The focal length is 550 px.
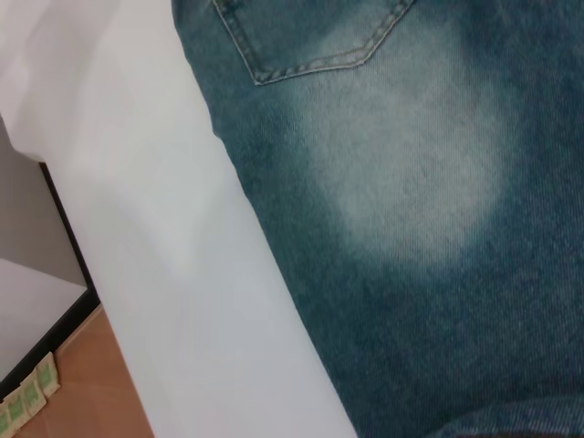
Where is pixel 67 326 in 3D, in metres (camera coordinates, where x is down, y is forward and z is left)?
(0.281, 1.481, 0.614)

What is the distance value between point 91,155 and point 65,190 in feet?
0.105

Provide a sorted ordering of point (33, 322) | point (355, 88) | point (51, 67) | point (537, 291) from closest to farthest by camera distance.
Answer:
point (537, 291), point (355, 88), point (51, 67), point (33, 322)

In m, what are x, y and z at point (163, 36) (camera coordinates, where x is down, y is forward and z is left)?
(-0.139, 0.419, 0.101)

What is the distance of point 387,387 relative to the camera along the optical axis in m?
0.227

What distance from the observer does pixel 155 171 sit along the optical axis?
36.2 centimetres

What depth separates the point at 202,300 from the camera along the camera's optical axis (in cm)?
29.8

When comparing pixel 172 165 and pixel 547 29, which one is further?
pixel 172 165

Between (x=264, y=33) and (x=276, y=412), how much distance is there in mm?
230

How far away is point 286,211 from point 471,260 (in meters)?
0.101

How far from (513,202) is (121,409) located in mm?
1205

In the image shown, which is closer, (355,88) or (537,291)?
(537,291)

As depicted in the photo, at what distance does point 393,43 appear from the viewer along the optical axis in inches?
11.65

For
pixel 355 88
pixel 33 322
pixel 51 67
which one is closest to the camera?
pixel 355 88

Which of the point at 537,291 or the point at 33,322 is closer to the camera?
the point at 537,291

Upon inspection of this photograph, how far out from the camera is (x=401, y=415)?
0.219m

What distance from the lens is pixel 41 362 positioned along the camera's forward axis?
1.461 metres

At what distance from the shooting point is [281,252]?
281 millimetres

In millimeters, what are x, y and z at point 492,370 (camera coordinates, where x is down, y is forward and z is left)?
(56, 210, -73)

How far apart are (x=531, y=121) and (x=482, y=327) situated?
0.300 feet

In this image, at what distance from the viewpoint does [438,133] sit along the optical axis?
26.2 cm

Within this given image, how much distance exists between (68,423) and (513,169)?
1349mm

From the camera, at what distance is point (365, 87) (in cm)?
29.6
